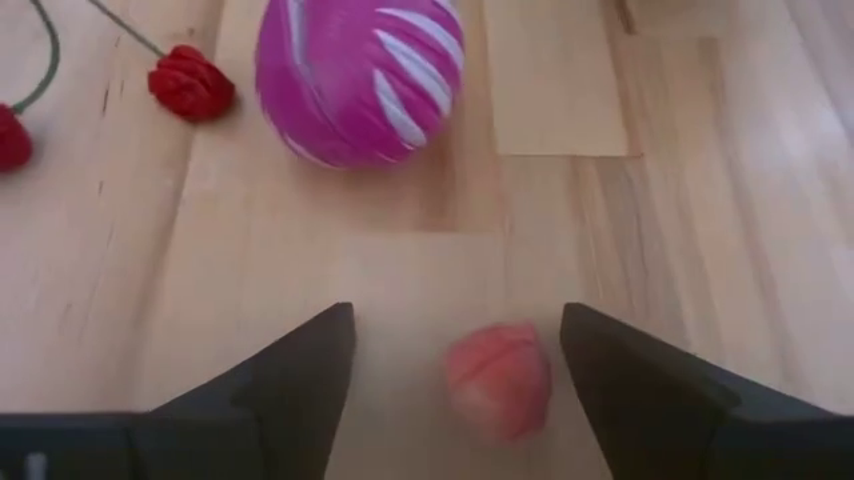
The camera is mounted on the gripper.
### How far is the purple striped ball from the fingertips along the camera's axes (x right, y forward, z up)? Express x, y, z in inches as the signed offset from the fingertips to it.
(-1.0, -0.7, 2.1)

